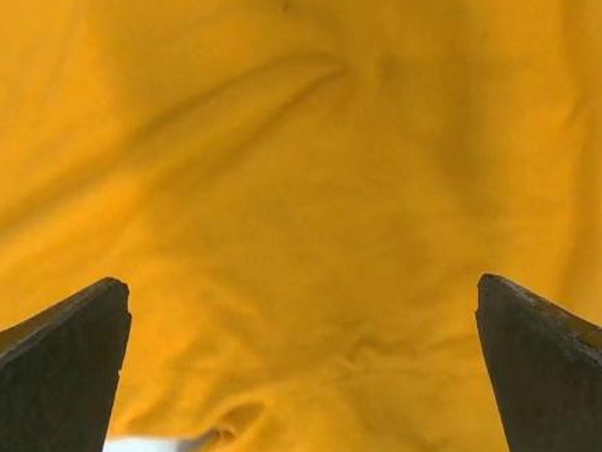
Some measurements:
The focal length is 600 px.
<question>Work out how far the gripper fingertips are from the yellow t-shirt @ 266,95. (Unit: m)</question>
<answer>0.128m</answer>
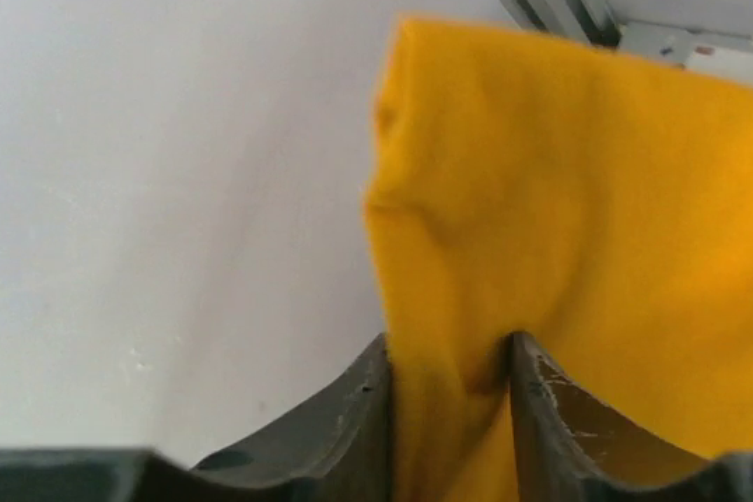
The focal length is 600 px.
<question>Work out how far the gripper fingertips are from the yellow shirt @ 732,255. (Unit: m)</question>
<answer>0.105m</answer>
